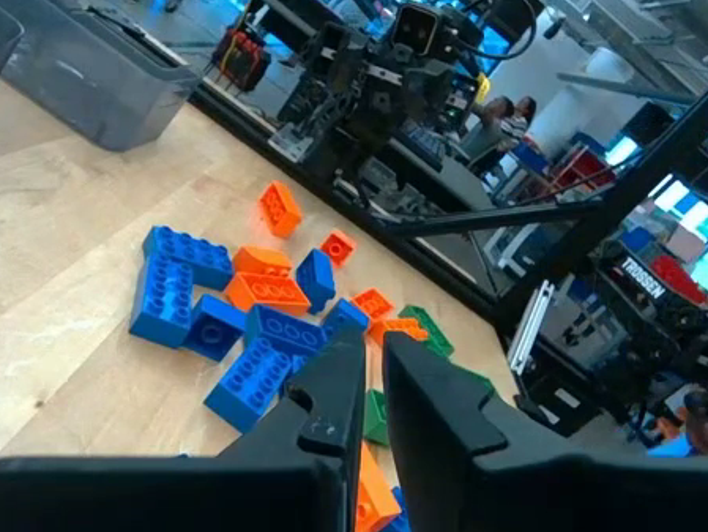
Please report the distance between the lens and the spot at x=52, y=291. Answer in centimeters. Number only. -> 28.7
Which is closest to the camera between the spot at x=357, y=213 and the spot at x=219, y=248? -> spot at x=219, y=248
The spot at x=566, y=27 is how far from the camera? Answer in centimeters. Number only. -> 422.5
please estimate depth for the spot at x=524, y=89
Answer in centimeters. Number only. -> 431.6
